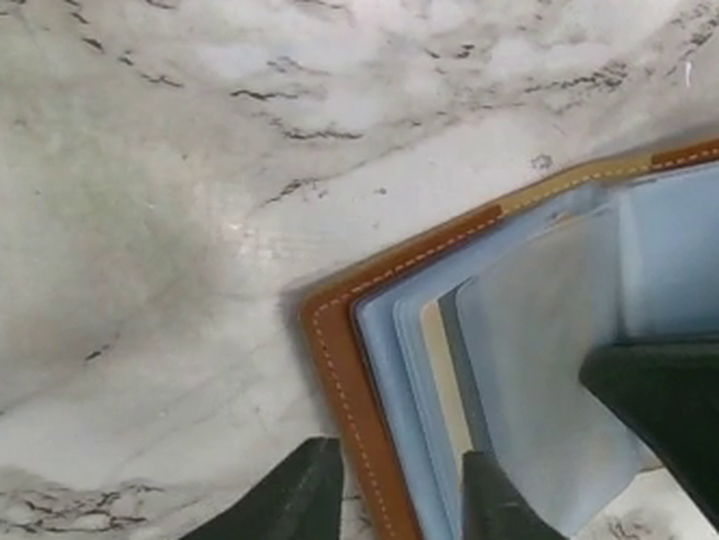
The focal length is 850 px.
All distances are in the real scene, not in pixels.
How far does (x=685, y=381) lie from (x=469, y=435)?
0.056 m

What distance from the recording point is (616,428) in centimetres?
23.6

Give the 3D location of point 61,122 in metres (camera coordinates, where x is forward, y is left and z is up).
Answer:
(0.162, 0.054, 0.026)

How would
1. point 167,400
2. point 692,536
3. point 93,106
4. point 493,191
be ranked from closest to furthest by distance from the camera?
point 93,106 < point 167,400 < point 493,191 < point 692,536

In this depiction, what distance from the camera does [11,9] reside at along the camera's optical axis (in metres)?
0.154

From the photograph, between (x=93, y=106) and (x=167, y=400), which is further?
(x=167, y=400)

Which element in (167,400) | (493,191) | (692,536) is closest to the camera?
(167,400)

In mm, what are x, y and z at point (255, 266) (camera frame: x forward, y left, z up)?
(187, 22, 0)

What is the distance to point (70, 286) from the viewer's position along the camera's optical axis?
17.0 cm

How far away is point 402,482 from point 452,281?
55 mm

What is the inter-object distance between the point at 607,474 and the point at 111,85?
169 millimetres

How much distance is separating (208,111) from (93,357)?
0.055 m

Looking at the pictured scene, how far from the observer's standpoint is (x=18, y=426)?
17.3 centimetres

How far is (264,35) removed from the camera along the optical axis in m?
0.174

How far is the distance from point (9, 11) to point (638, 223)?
0.150 m

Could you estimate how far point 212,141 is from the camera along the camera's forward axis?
6.90 inches

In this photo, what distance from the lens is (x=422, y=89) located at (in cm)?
19.2

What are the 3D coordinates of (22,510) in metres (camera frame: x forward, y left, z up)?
(0.178, 0.070, -0.051)

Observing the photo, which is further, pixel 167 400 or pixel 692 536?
pixel 692 536

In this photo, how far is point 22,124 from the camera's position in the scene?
15.9 cm

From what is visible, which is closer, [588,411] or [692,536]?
[588,411]

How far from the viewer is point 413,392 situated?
203 millimetres

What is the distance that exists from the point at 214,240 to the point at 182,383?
3.2cm
